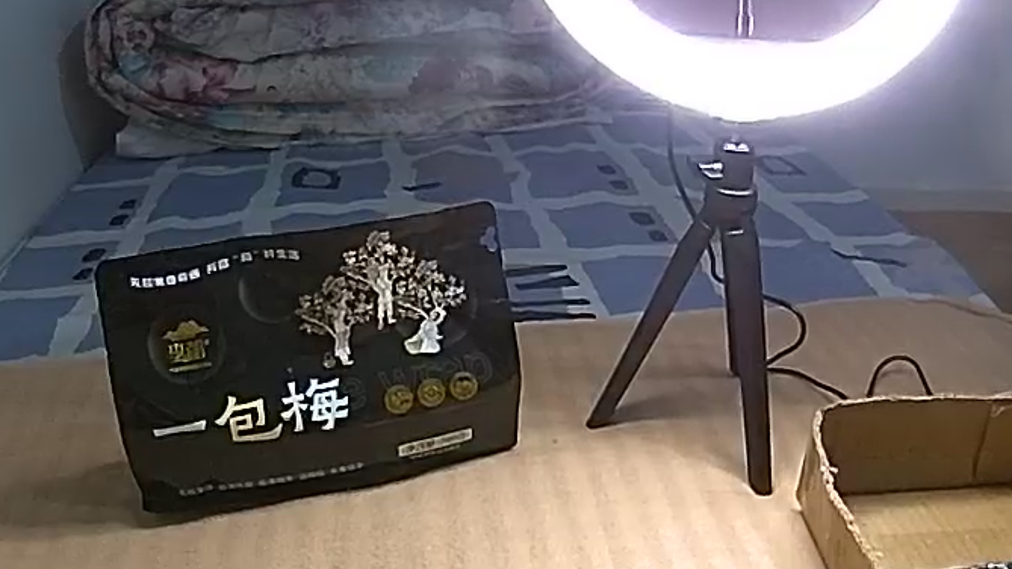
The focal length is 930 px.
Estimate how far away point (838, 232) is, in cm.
94.5
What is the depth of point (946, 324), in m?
0.72
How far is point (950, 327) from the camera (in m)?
0.72
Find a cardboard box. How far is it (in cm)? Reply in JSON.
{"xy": [977, 527], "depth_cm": 48.0}
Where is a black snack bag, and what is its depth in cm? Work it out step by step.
Pixel: (288, 363)
Endpoints: (113, 392), (513, 325)
Apparent size = √((513 - 113)² + (392 - 325)²) = 406 px
Real size ≈ 23.5 cm
Distance = focal length · real size / apparent size = 930 · 23.5 / 406 = 53.8 cm
